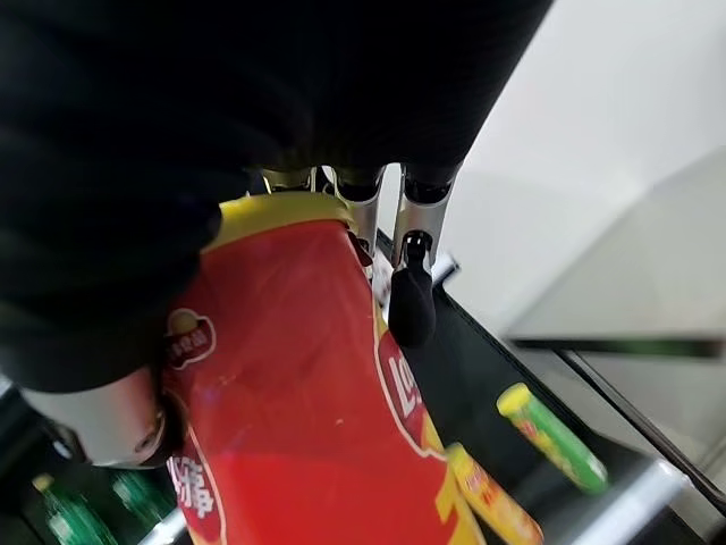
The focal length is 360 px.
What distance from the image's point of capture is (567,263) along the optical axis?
84.2cm

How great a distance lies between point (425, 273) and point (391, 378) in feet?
0.175

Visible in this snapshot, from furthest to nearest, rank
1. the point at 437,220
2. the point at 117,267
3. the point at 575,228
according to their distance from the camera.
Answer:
the point at 575,228, the point at 437,220, the point at 117,267

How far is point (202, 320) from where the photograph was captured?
0.265 ft

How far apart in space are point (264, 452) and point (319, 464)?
1.3 cm

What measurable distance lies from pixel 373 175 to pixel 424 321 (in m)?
0.053

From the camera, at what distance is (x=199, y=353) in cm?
8.0

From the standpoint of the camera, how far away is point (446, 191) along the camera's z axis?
12.2 centimetres

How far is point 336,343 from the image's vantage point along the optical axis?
0.087m

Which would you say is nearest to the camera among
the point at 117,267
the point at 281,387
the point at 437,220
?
the point at 117,267

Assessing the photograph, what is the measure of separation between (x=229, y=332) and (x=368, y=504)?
0.051 m

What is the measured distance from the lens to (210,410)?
0.258 feet

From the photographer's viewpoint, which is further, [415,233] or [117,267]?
[415,233]

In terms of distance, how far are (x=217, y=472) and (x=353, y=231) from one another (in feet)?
0.221

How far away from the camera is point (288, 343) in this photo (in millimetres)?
84

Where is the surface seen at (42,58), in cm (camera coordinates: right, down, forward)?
(-3.3, -2.5, 3.8)

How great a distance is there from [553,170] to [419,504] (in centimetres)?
96.2

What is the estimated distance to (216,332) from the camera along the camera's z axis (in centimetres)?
8.1

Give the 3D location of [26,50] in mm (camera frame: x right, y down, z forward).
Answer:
(-34, -25, 37)

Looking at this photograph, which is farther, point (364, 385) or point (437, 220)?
point (437, 220)

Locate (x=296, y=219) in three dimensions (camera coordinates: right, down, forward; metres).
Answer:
(-0.012, -0.017, 0.090)

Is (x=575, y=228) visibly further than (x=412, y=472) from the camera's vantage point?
Yes

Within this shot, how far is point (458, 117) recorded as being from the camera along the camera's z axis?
0.073m
